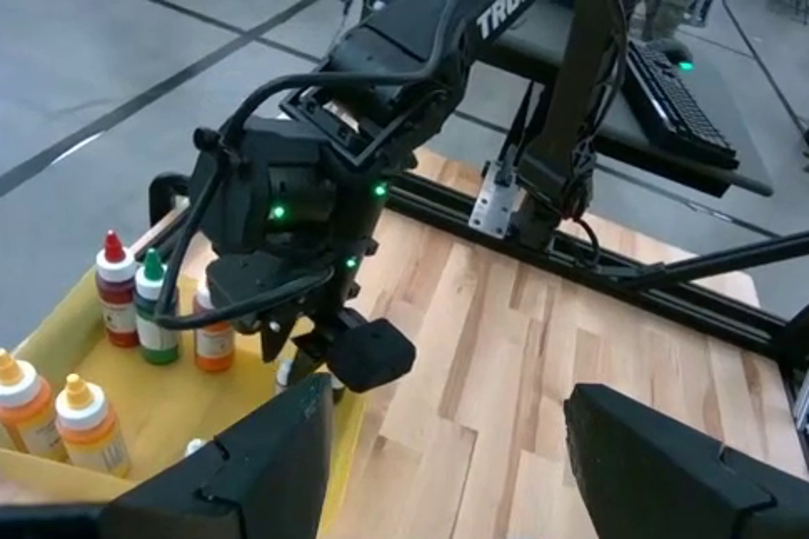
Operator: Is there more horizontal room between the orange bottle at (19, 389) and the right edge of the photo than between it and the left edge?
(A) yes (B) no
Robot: A
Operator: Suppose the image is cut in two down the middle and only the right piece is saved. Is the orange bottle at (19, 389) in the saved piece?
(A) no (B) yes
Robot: A
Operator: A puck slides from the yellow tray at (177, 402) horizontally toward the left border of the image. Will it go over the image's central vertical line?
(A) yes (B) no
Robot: B
